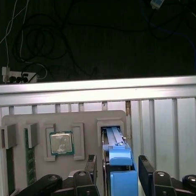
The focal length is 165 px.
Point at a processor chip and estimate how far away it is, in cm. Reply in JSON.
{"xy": [61, 142], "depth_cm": 26.0}
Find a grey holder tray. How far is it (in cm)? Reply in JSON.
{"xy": [40, 120], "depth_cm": 27.0}
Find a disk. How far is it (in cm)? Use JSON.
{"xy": [120, 179], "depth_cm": 12.1}
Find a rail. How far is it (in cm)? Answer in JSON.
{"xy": [107, 89], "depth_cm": 28.1}
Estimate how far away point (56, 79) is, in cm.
110.5
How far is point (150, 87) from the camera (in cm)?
28.1
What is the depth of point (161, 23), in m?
1.103
